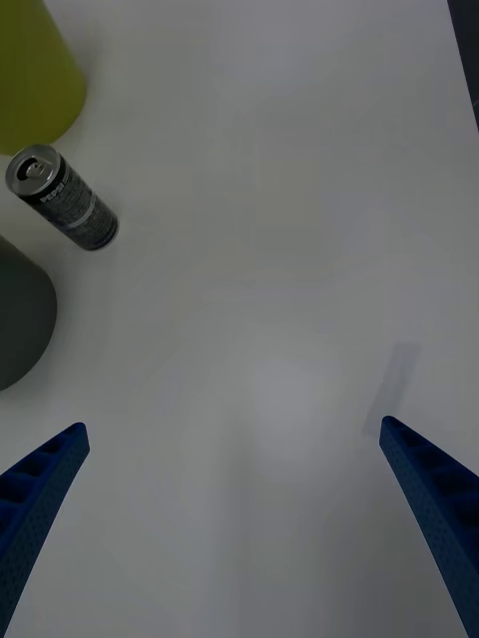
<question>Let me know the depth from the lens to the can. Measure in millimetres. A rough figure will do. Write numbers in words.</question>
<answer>three hundred thirty-nine millimetres</answer>
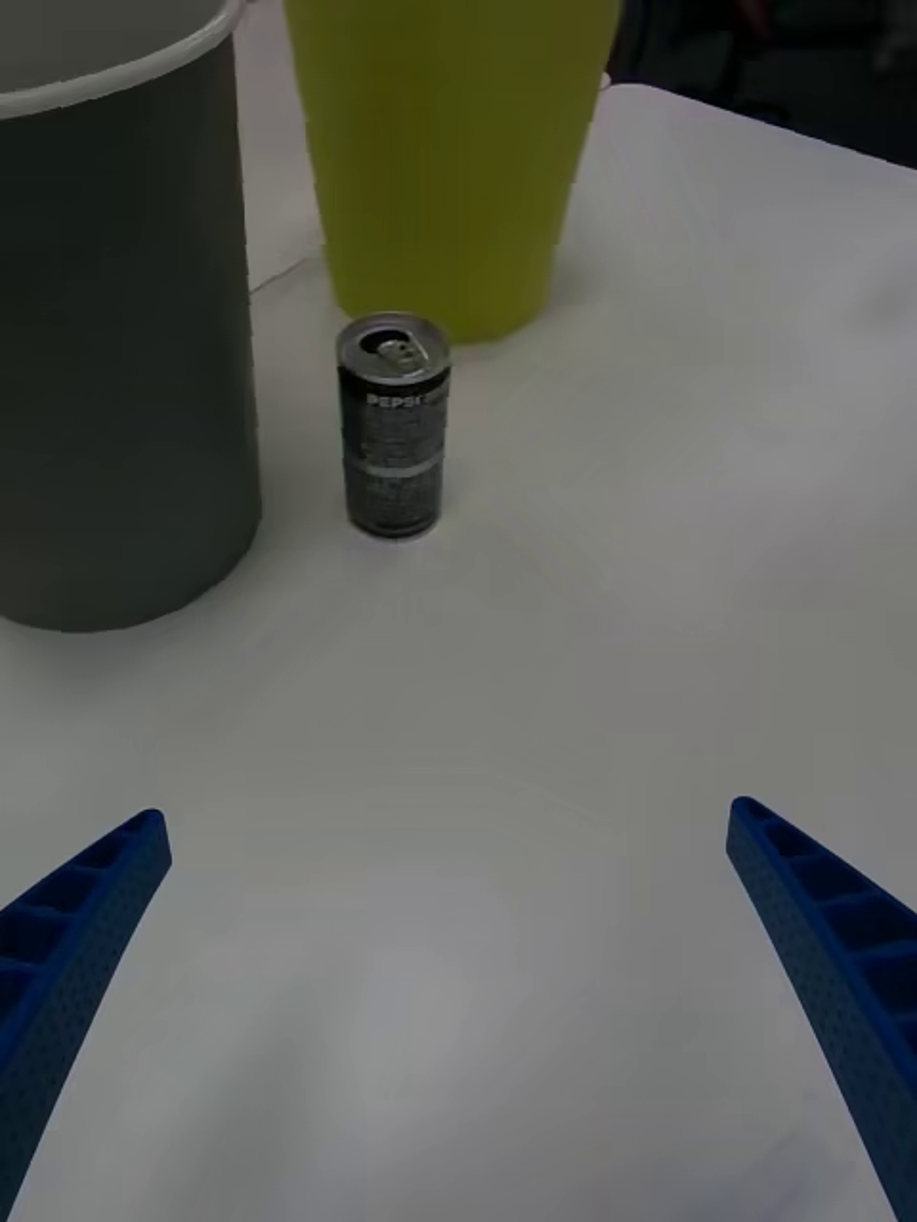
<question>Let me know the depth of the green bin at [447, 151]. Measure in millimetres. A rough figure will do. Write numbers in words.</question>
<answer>four hundred three millimetres</answer>
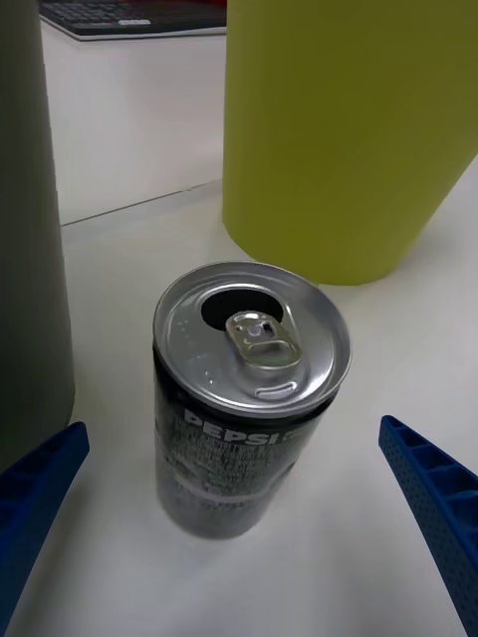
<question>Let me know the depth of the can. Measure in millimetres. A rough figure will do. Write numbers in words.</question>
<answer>ninety millimetres</answer>
